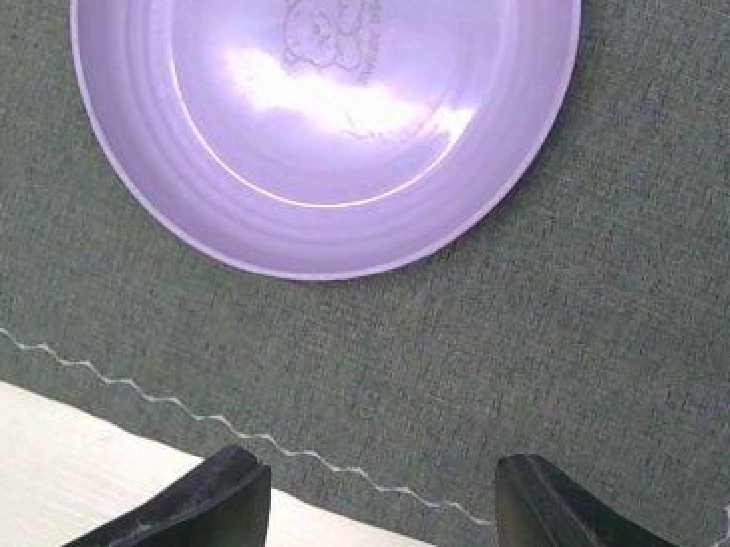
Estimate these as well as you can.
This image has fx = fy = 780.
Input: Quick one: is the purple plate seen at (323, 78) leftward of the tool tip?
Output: yes
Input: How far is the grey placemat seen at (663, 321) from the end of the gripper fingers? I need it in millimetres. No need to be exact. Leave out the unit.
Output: 204
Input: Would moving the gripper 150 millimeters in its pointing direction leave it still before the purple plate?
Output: yes
